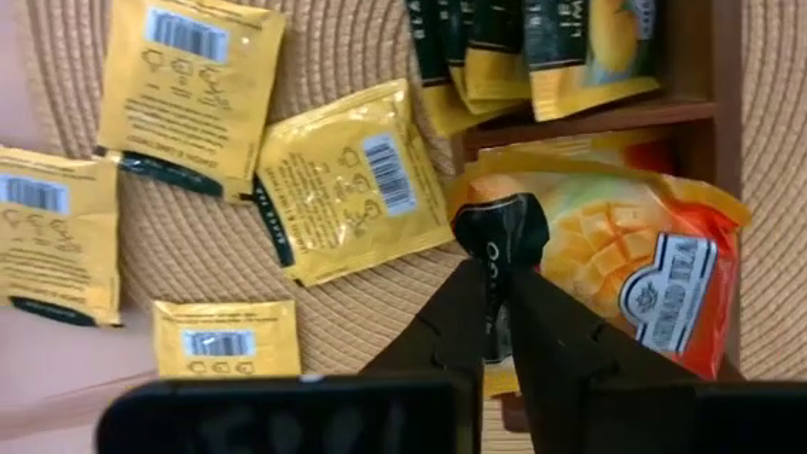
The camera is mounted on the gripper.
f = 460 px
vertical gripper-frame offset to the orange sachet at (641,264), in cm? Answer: up by 1 cm
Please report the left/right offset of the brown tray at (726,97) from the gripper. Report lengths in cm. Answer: right by 6 cm
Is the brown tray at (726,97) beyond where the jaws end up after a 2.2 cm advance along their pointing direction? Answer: yes
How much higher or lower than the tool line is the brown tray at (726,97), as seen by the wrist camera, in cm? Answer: up by 4 cm
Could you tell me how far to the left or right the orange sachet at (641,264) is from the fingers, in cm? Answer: right by 3 cm
